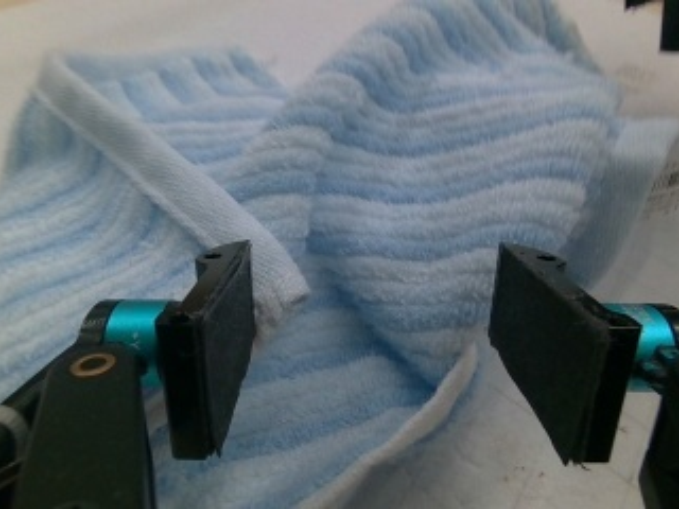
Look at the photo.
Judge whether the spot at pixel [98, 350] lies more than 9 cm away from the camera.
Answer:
no
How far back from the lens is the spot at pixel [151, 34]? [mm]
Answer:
About 255 mm.
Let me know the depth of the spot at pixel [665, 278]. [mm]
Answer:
Looks like 182 mm.
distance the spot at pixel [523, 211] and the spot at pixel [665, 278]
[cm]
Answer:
I'd say 10.6 cm.
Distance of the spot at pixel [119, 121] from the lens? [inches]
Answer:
Approximately 5.2 in.
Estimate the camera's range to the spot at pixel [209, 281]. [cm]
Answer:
I'd estimate 7.9 cm.
